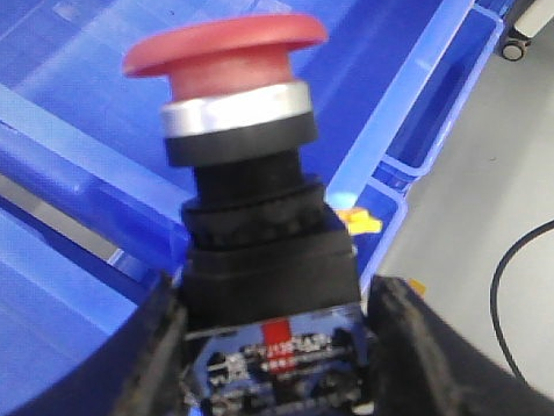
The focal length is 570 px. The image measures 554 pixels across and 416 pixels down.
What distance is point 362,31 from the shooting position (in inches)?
20.85

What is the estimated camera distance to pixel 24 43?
460mm

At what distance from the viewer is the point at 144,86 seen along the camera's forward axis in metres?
0.465

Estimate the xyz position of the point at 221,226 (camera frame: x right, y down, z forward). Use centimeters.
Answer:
(-1.1, 0.3, 11.0)

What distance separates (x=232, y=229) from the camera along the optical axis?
110 mm

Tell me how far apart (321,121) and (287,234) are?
381 mm

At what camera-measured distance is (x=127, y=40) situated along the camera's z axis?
1.577 feet

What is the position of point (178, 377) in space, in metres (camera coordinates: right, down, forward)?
(-0.018, 0.032, 0.108)

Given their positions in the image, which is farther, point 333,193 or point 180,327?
point 333,193

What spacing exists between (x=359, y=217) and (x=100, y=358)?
0.082m

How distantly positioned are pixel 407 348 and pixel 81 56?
1.441ft

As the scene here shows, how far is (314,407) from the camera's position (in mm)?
115

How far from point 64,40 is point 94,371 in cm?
44.3

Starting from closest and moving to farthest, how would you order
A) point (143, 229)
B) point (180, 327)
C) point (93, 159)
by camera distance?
point (180, 327) → point (93, 159) → point (143, 229)

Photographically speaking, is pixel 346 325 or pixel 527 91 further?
pixel 527 91

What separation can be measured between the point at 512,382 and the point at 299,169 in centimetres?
5.5

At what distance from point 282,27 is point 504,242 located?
138.5 cm

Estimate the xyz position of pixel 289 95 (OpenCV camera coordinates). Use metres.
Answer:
(0.002, -0.021, 0.106)

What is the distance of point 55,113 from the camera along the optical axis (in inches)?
17.33

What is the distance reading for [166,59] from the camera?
9.8 cm

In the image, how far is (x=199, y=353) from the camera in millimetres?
113

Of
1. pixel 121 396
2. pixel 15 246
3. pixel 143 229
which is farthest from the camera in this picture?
pixel 143 229

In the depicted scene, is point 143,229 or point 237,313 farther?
point 143,229
